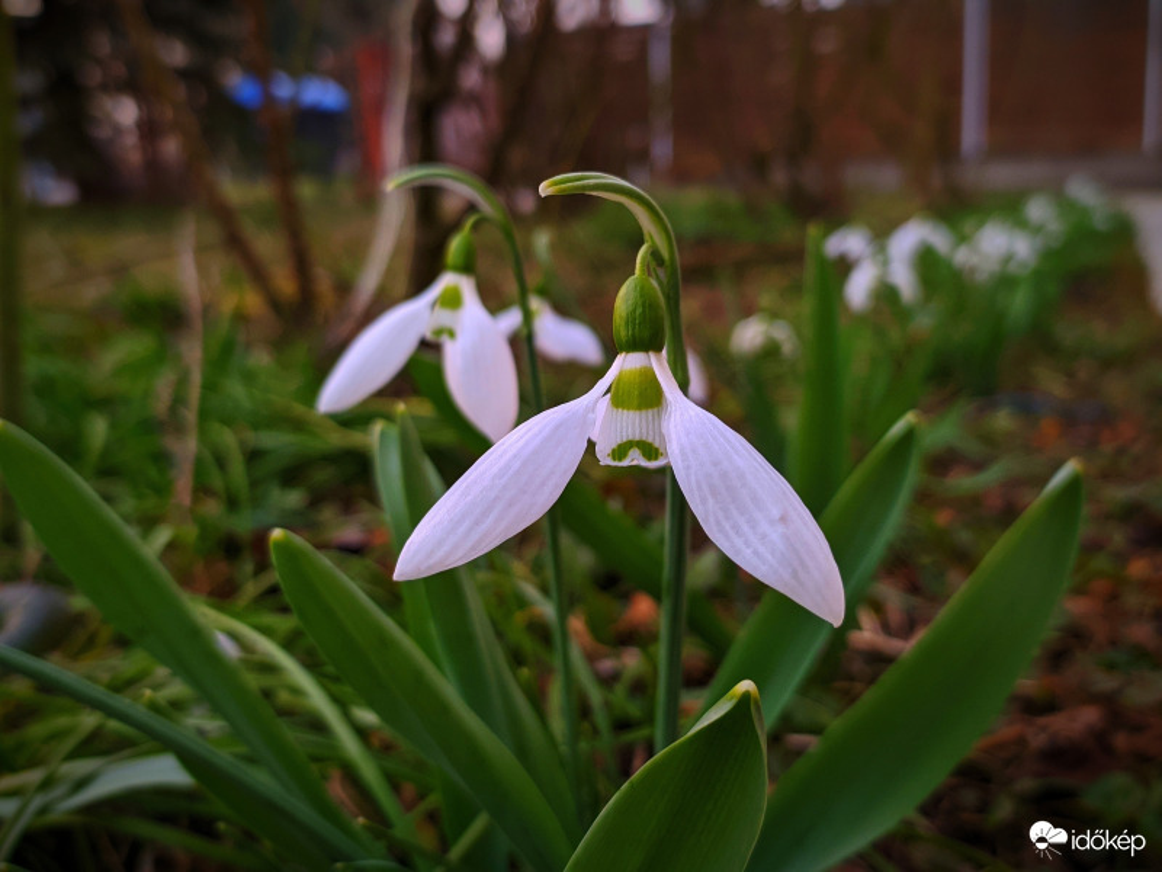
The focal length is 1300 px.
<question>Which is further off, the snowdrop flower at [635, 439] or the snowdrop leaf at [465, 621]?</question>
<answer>the snowdrop leaf</answer>
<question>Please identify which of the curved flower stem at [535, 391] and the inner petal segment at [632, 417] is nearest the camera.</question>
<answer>the inner petal segment</answer>
